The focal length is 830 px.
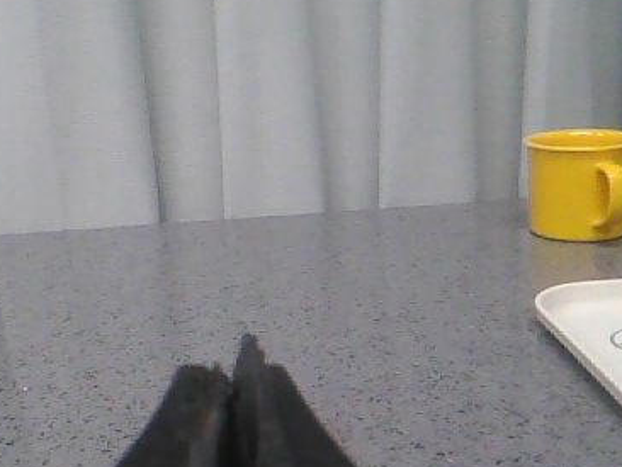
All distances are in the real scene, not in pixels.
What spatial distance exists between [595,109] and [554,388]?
0.421m

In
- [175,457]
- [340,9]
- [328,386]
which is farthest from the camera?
[340,9]

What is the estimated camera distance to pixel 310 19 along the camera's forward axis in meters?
0.691

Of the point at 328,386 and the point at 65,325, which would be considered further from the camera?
the point at 65,325

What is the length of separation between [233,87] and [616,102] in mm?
329

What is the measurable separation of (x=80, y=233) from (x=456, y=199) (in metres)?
0.330

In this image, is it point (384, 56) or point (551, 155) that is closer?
point (551, 155)

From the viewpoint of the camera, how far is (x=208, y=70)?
0.695 meters

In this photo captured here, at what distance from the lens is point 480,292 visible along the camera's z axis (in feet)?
1.694

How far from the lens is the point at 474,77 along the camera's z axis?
0.723m

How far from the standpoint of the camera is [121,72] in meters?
0.676

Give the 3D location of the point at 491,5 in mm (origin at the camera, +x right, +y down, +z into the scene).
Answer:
(149, -188, 711)

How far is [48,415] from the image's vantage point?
38.1 cm

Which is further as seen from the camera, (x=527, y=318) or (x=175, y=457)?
(x=527, y=318)

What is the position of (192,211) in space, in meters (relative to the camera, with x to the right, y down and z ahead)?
(-0.104, -0.020, 0.728)

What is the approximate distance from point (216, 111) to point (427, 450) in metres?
0.433

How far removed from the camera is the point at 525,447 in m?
0.338

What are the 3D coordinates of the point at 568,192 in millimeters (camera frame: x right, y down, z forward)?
(179, -28, 604)

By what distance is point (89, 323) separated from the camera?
496 millimetres

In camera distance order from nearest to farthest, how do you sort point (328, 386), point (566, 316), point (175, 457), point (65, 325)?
1. point (175, 457)
2. point (328, 386)
3. point (566, 316)
4. point (65, 325)

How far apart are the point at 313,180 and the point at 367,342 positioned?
29.5 centimetres

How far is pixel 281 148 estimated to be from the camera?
2.331 ft

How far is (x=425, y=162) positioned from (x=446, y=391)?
0.372m
